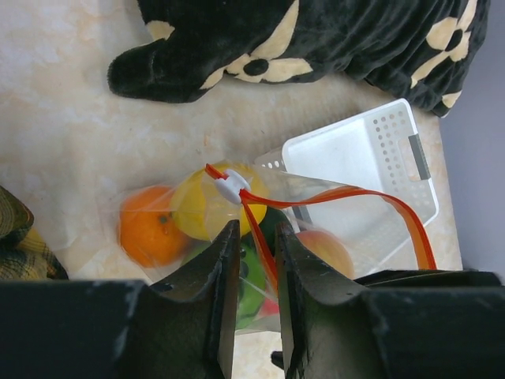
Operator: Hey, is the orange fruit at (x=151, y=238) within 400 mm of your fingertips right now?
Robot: Yep
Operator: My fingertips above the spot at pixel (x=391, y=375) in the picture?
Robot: Yep.
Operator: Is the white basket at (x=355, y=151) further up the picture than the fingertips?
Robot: Yep.
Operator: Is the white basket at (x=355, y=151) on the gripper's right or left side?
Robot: Pretty sure it's right.
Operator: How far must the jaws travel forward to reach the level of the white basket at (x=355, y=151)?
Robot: Close to 326 mm.
